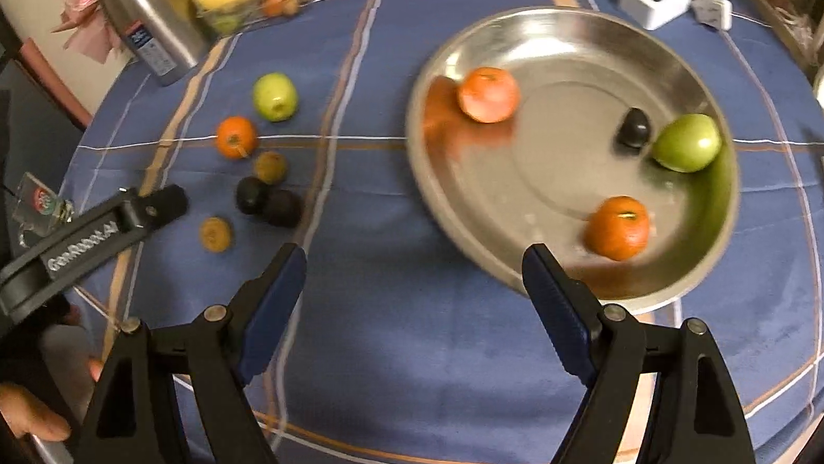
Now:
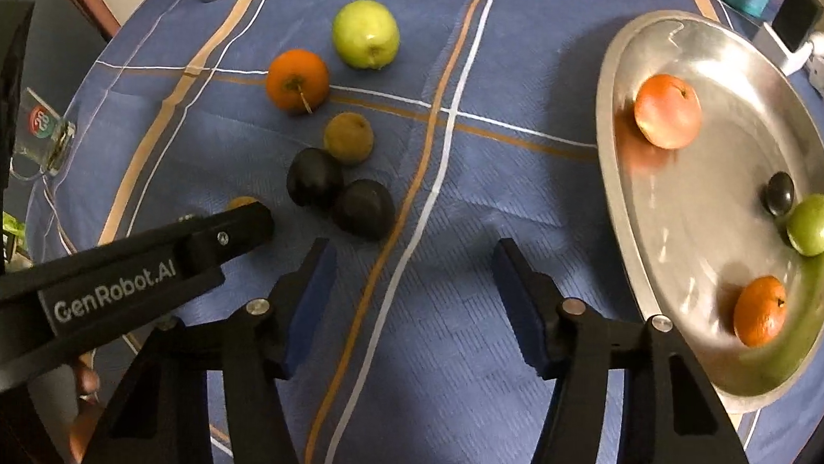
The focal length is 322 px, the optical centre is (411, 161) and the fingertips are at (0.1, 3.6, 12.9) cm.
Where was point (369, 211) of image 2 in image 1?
[284, 208]
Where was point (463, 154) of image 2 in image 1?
[344, 163]
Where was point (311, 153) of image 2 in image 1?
[246, 181]
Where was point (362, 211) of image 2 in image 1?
[280, 210]
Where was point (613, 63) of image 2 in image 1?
[428, 74]
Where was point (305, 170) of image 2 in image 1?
[244, 191]
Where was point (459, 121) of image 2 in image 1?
[340, 142]
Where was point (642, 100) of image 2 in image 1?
[462, 94]
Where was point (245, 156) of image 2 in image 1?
[209, 194]
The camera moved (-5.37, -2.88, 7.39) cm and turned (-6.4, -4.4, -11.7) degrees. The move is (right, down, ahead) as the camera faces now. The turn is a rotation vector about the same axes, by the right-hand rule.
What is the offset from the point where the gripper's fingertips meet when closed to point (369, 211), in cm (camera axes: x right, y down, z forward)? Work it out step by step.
Match in image 1: (284, 208)
Lens distortion: small
With the camera's turn undone = (284, 208) rotated by (6.4, 4.4, 11.7) degrees = (309, 148)
Disparity in y = 148 − 211 = -63 px
Pixels from centre = 148 − 161 = -13 px
Depth = (focal length × move down − pixels from centre × move ahead) / disparity = (322 × (-2.88) − (-13) × 7.39) / (-63) = (-927.36 − (-96.07)) / (-63) = -831.29 / (-63) = 13.2 cm
Right of the camera = (x − centre x) × depth / focal length = (369 − 411) × 13.2 / 322 = -1.7 cm
Down from the camera = (y − centre y) × depth / focal length = (211 − 161) × 13.2 / 322 = 2.0 cm
From the fingertips = (right, down, depth) − fingertips = (-1.7, 2.0, 13.2) − (0.1, 3.6, 12.9) = (-1.8, -1.6, 0.3) cm
Would closing now pinch that exact spot? maybe
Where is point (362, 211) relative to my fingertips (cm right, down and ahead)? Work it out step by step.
Match in image 1: (280, 210)
Lens distortion: small
With the camera's turn undone = (280, 210) rotated by (6.4, 4.4, 11.7) degrees = (305, 149)
Disparity in y = 149 − 211 = -62 px
Pixels from centre = 149 − 161 = -12 px
Depth = (focal length × move down − pixels from centre × move ahead) / disparity = (322 × (-2.88) − (-12) × 7.39) / (-62) = (-927.36 − (-88.68)) / (-62) = -838.68 / (-62) = 13.5 cm
Right of the camera = (x − centre x) × depth / focal length = (362 − 411) × 13.5 / 322 = -2.1 cm
Down from the camera = (y − centre y) × depth / focal length = (211 − 161) × 13.5 / 322 = 2.1 cm
From the fingertips = (right, down, depth) − fingertips = (-2.1, 2.1, 13.5) − (0.1, 3.6, 12.9) = (-2.2, -1.5, 0.6) cm
Would closing now pinch that exact spot? maybe
